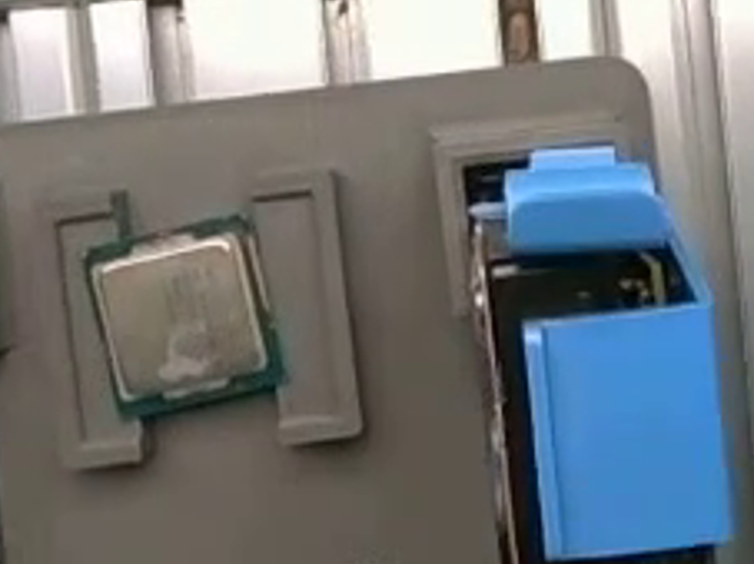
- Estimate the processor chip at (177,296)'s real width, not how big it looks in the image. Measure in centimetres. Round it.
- approximately 3cm
